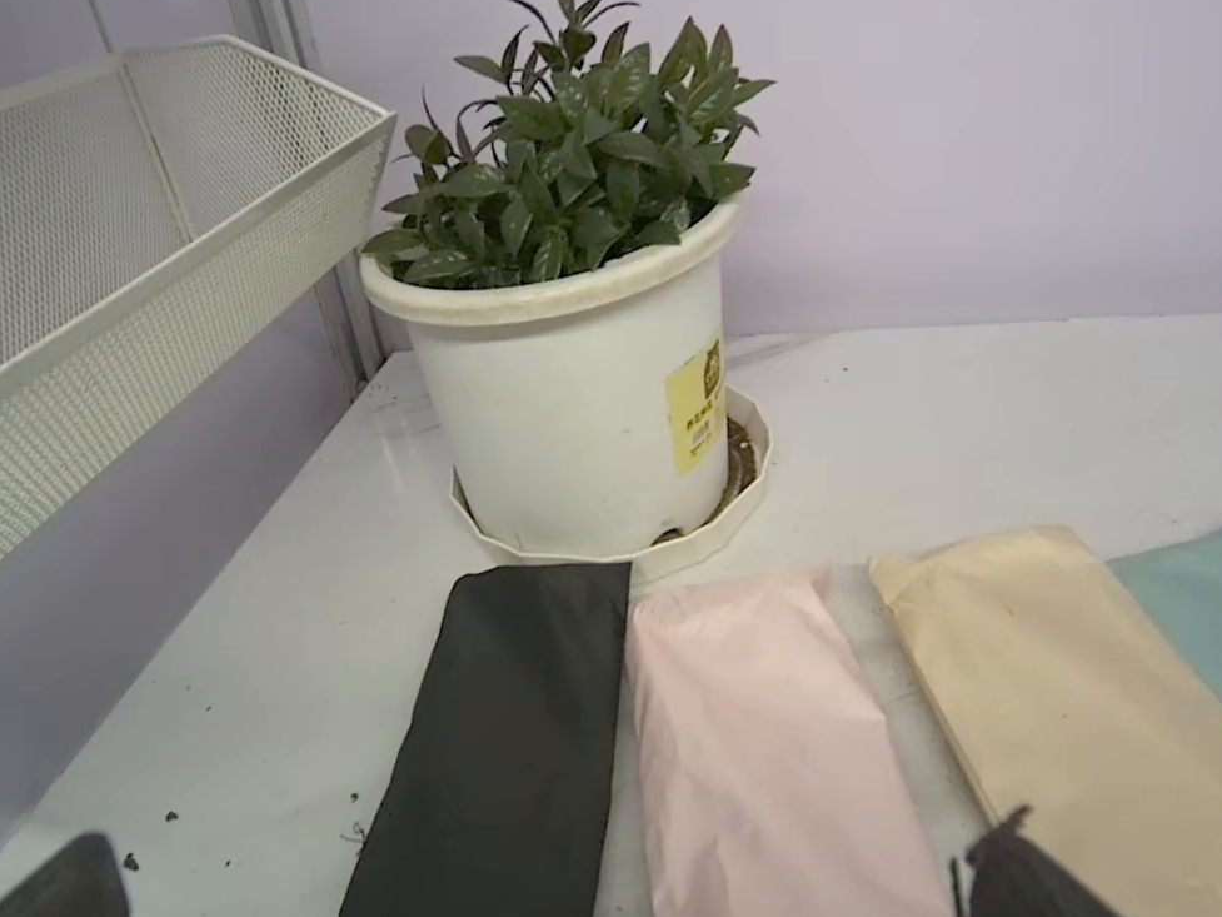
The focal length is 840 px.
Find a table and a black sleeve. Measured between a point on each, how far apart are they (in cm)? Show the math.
Table: at (224, 767), depth ≈ 33.7 cm
Black sleeve: at (495, 805), depth ≈ 27.1 cm
Offset across the image ≈ 11.4 cm
Depth offset = 33.7 - 27.1 = 6.6 cm
Straight-line distance = √(offset across the image² + depth offset²) = √(11.4² + 6.6²) = 13.2 cm
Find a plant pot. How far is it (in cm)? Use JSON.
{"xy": [574, 417], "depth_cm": 33.1}
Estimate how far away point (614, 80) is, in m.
0.299
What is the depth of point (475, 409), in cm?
34.6
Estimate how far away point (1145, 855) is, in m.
0.225
